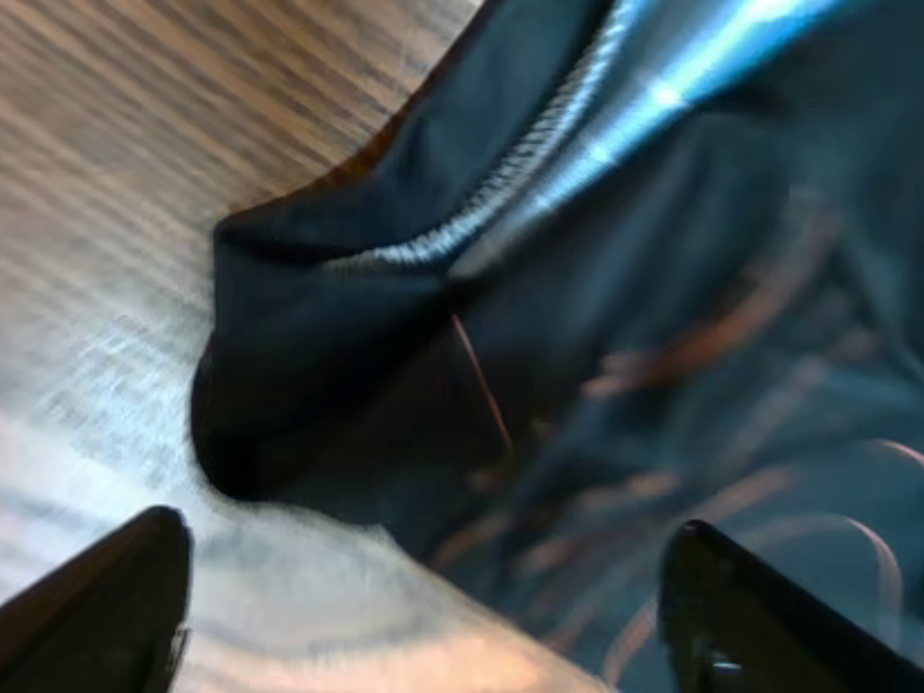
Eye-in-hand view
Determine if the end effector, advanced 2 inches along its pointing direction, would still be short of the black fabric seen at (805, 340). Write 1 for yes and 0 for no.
0

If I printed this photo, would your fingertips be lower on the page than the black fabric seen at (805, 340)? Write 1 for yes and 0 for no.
1

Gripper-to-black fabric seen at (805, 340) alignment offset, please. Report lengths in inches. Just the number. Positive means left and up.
(-2.5, +0.4)

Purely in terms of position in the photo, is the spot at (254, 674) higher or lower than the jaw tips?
lower

